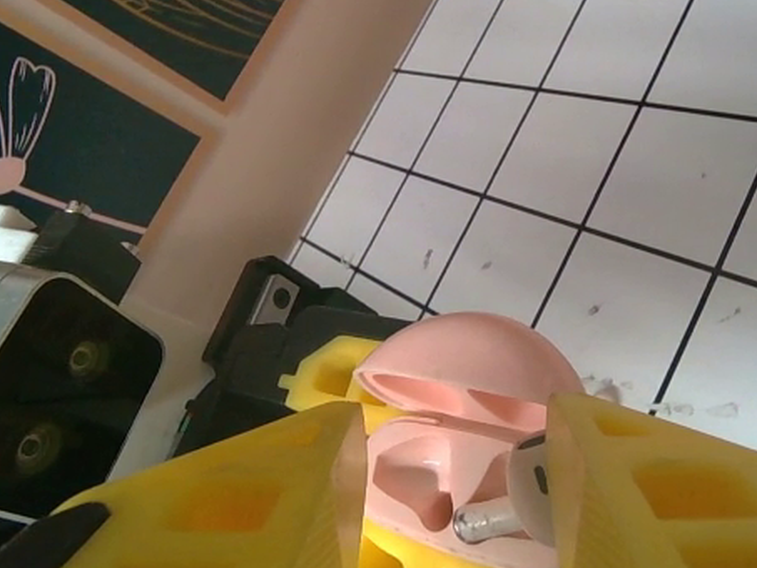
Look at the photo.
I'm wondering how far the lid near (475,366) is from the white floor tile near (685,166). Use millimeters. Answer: 348 millimeters.
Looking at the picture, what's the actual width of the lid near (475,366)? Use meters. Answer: 0.021 meters.
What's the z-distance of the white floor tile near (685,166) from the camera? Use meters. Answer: 0.426 meters.
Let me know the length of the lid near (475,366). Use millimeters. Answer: 39 millimeters.
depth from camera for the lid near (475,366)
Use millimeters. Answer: 117 millimeters.
